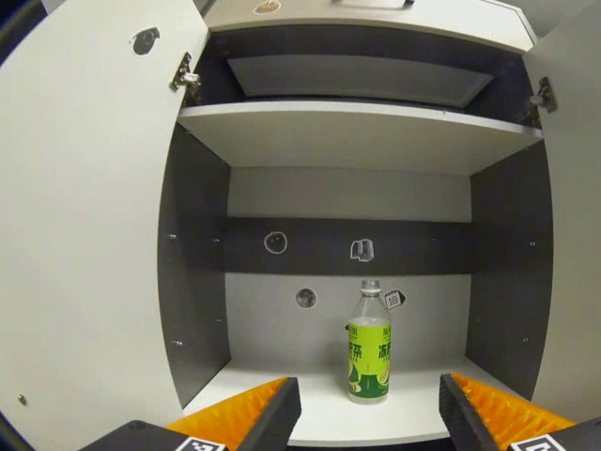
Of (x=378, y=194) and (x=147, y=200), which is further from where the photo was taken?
(x=378, y=194)

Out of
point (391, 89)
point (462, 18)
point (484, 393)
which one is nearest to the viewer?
point (484, 393)

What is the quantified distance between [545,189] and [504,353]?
312 millimetres

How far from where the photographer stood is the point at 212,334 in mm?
503

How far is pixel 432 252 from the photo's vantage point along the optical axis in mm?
554

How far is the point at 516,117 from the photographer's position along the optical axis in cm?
35.8

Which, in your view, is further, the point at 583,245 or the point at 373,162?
the point at 373,162

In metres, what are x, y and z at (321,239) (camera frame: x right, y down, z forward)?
(0.041, 0.030, 0.583)

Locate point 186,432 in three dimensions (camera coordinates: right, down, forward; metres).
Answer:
(-0.053, 0.091, 0.088)

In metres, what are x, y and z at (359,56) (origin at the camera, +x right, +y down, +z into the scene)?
(0.080, -0.325, 0.429)

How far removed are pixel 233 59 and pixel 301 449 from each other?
0.815 meters

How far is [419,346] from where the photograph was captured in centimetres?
53.7

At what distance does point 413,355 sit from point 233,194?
0.534 m

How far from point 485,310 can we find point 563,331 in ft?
0.788

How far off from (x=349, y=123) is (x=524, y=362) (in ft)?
1.541

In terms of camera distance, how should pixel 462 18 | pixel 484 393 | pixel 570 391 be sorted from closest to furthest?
pixel 484 393, pixel 570 391, pixel 462 18

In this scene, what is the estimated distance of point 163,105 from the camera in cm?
30.0

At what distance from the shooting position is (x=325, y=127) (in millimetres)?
400

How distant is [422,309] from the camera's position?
0.545 meters

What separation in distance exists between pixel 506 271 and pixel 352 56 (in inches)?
19.20

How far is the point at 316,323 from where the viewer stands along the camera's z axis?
1.857ft

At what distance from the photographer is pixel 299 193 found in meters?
0.600

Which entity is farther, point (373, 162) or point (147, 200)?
point (373, 162)
